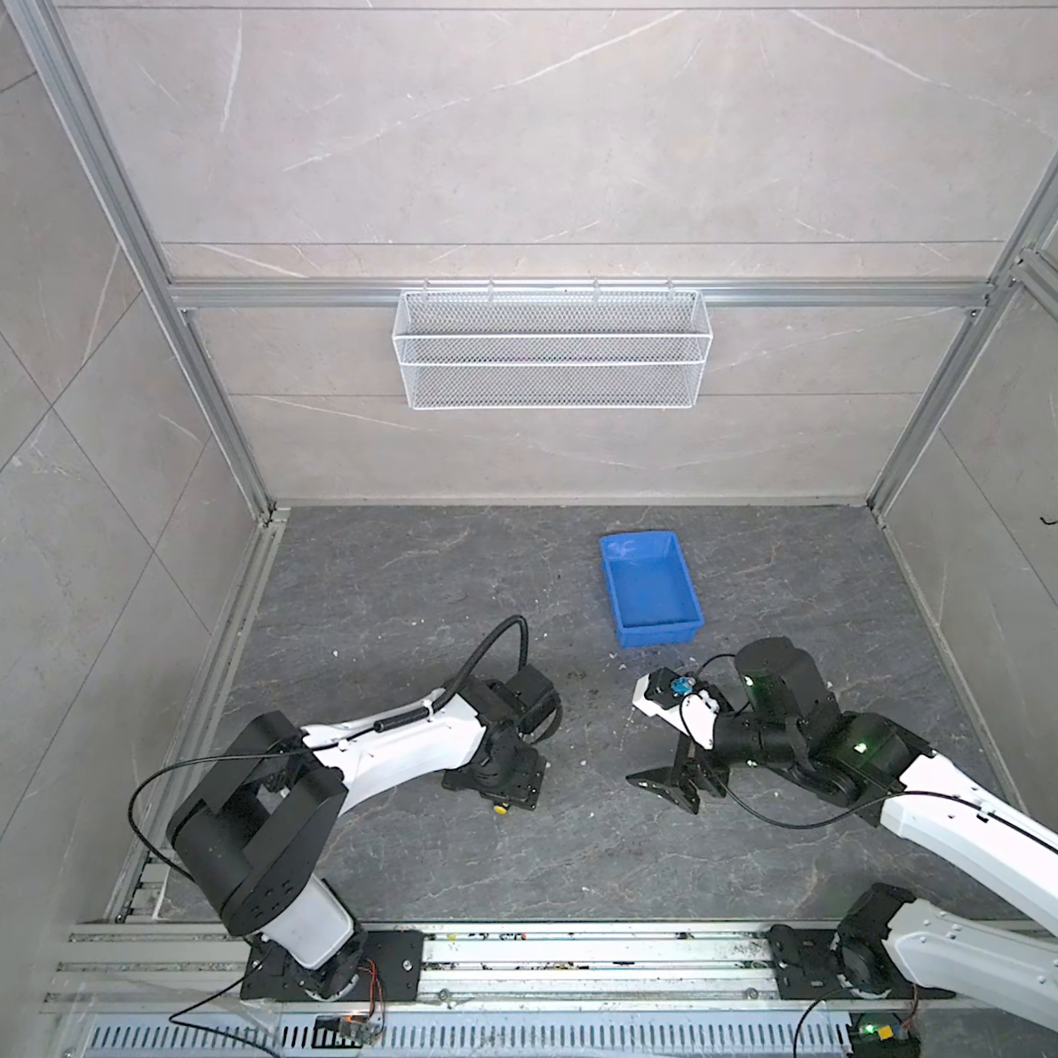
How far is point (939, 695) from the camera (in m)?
0.986
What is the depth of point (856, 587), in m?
1.115
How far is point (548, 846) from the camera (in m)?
0.840
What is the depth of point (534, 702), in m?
0.727
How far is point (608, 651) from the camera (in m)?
1.027
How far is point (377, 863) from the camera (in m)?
0.828
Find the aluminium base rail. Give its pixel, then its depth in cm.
(429, 986), 73.7 cm
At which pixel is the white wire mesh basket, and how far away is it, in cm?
(647, 353), 90.5 cm
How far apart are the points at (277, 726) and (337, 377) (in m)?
0.727
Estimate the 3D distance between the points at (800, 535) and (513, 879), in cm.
78.2
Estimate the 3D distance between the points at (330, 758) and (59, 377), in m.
0.605
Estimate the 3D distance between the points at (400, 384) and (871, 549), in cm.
87.0
